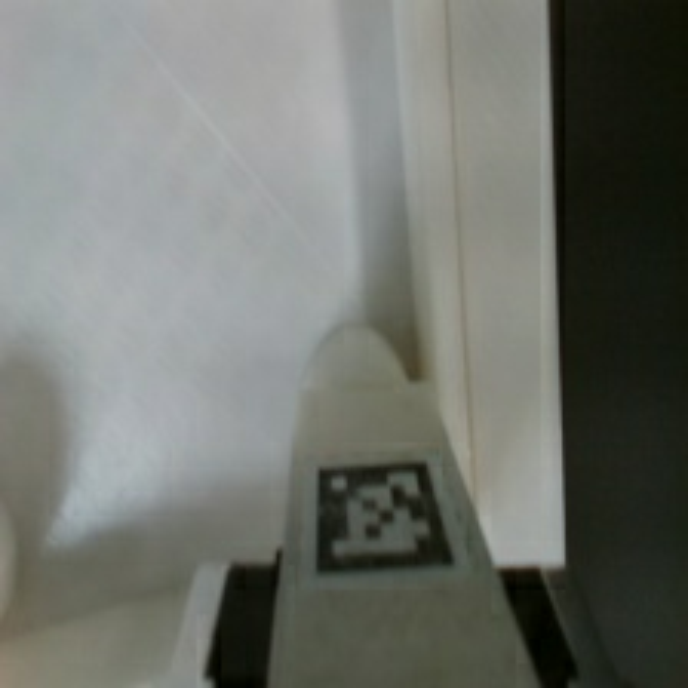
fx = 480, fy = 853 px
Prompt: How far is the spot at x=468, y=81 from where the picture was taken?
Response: 100 millimetres

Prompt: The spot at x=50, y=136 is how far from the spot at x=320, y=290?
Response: 71 millimetres

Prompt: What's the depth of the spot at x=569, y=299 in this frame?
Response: 135 millimetres

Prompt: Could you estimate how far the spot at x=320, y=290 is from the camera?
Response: 131 millimetres

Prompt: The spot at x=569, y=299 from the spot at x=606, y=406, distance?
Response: 22 millimetres

